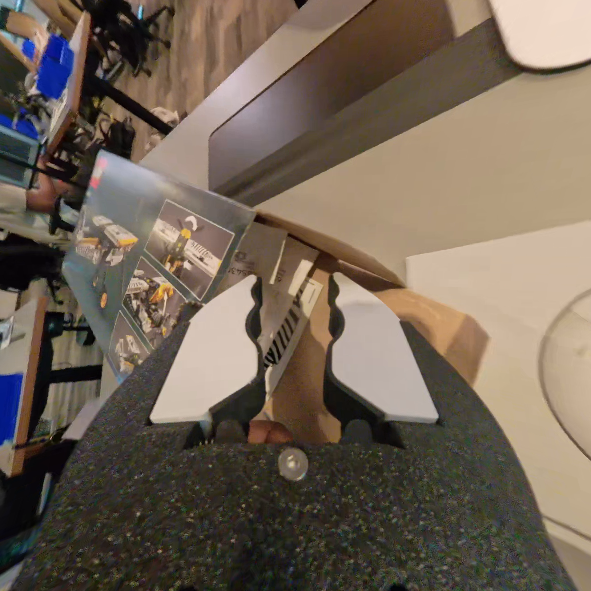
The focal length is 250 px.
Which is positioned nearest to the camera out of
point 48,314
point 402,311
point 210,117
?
point 402,311

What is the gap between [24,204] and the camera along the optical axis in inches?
53.54

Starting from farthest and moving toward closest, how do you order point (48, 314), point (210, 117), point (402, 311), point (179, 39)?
1. point (179, 39)
2. point (48, 314)
3. point (210, 117)
4. point (402, 311)

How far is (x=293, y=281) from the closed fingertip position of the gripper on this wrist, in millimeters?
42

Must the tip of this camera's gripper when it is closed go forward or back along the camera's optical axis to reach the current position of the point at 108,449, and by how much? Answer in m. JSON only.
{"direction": "back", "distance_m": 0.088}

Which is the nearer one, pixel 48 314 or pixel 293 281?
pixel 293 281

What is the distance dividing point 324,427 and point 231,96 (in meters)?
0.371

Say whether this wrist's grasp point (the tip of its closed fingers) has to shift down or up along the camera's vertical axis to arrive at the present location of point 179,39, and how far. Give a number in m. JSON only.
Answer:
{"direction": "up", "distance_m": 2.507}

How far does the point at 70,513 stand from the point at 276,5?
2.514m

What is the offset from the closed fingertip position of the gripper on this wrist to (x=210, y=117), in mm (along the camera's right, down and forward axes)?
(-110, -222, 178)

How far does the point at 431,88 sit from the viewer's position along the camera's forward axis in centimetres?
16.7

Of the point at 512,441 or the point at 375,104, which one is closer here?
the point at 512,441

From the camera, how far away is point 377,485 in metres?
0.047

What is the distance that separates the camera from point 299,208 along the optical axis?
218mm

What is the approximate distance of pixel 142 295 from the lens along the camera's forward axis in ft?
0.518

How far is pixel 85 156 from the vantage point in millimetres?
1713

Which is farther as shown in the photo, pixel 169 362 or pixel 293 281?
pixel 293 281

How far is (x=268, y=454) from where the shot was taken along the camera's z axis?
2.01 inches

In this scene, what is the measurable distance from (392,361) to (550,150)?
0.489 feet

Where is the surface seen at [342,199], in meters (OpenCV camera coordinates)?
(0.037, -0.076, 0.195)

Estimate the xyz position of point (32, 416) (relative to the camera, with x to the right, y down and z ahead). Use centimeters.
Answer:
(-117.2, 54.0, 110.5)

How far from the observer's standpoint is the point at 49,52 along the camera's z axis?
1.536m

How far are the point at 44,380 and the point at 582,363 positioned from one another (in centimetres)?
172.1

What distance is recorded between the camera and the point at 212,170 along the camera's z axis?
0.994ft

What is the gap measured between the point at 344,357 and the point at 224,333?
0.042 meters

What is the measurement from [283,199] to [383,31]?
14.7cm

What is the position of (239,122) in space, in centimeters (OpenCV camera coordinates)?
(-6.4, -19.9, 28.5)
